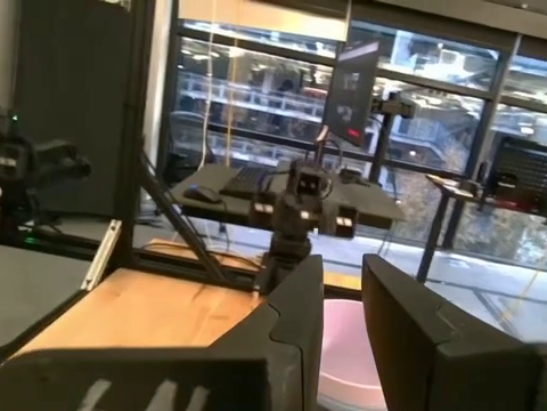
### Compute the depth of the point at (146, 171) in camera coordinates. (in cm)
79.5

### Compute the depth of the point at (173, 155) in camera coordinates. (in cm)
387.8

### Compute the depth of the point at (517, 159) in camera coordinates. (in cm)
216.5

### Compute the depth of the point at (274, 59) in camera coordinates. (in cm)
367.4

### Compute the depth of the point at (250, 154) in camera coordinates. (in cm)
389.5

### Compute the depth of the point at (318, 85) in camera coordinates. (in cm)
367.4

